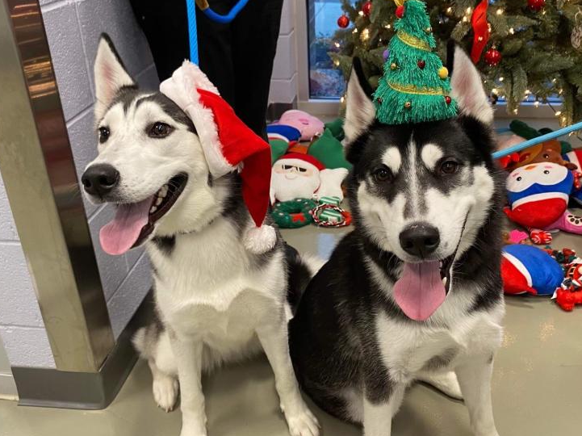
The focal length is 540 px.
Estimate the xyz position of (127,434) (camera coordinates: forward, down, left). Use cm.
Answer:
(170, 65, 49)

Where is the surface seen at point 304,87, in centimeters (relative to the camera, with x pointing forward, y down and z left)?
(418, -101, -11)

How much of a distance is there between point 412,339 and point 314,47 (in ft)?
11.0

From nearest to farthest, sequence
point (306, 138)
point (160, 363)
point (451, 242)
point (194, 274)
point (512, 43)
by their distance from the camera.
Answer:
1. point (451, 242)
2. point (194, 274)
3. point (160, 363)
4. point (512, 43)
5. point (306, 138)

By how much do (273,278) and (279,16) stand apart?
1.03 meters

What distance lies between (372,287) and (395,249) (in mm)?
201

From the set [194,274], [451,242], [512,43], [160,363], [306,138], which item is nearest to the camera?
[451,242]

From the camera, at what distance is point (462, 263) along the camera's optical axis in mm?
1225

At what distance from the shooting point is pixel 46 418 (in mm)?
1783

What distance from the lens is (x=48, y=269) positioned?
161cm

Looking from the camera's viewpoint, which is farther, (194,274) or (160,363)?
(160,363)

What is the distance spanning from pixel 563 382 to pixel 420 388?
47cm

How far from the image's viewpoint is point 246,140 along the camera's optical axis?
47.8 inches

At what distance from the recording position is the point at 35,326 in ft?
5.69

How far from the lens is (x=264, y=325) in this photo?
1.52m

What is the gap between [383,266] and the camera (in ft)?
4.08

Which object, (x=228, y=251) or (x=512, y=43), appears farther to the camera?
(x=512, y=43)

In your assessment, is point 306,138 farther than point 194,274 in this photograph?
Yes

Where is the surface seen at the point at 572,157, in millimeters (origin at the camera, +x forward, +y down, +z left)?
(2793, -319, -1497)

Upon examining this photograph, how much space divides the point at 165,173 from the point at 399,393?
0.75 metres

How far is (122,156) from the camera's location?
1.18 m

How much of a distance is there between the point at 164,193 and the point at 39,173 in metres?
0.41

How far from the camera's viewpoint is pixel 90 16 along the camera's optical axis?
1663mm
